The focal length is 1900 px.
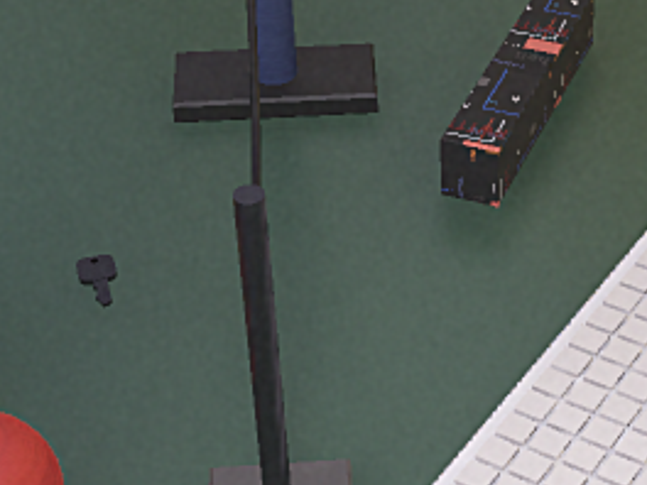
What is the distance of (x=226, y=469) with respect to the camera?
924mm

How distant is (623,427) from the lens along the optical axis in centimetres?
92.8

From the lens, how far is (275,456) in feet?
2.80

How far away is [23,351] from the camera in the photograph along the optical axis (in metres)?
1.02

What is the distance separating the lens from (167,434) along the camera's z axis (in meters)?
0.97

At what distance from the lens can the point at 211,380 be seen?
0.99 meters

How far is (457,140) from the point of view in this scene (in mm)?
1080

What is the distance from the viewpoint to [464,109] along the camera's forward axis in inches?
43.45
